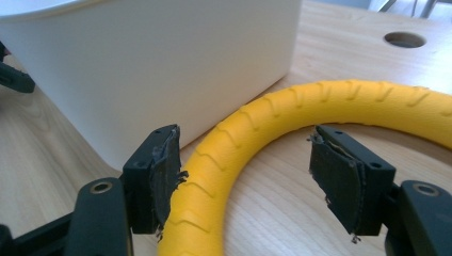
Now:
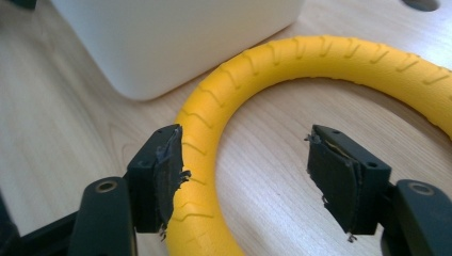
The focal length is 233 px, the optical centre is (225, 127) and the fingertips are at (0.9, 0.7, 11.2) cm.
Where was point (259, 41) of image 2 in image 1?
[255, 95]
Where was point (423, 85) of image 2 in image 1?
[443, 117]
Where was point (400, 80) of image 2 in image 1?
[415, 115]
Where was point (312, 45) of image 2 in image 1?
[312, 92]
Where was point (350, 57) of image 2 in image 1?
[353, 98]
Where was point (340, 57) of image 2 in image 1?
[343, 99]
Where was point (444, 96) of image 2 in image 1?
out of view
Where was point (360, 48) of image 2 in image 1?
[362, 88]
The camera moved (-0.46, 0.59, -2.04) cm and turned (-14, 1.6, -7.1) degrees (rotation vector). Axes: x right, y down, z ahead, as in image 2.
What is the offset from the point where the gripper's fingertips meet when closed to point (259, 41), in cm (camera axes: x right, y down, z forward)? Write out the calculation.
Match in image 1: (255, 95)
Lens distortion: small
Without the rotation = (255, 95) rotated by (14, -1.6, 7.1) degrees = (258, 38)
Shift in y = 38 − 41 = -3 px, too small to triangulate
Depth ≈ 26.9 cm
Right of the camera ≈ 4.0 cm
Down from the camera ≈ -10.1 cm
Offset = (right, down, depth) − fingertips = (4.0, -10.1, 26.9) − (0.9, 0.7, 11.2) = (3.1, -10.8, 15.7) cm
Between the fingers? no
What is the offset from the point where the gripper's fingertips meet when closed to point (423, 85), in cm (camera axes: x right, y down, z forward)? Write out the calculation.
Match in image 1: (443, 117)
Lens distortion: small
Without the rotation = (443, 117) rotated by (14, -1.6, 7.1) degrees = (440, 87)
Shift in x = 440 − 423 = 17 px
Pixels from centre = 440 − 225 = 215 px
Depth = (focal length × move right − pixels from centre × move ahead) ÷ shift = (233 × (-0.46) − 215 × (-2.04)) ÷ 17 = (-107.18 − (-438.6)) ÷ 17 = 331.42 ÷ 17 = 19.5 cm
Right of the camera ≈ 16.8 cm
Down from the camera ≈ -3.6 cm
Offset = (right, down, depth) − fingertips = (16.8, -3.6, 19.5) − (0.9, 0.7, 11.2) = (15.9, -4.3, 8.3) cm
Between the fingers? no
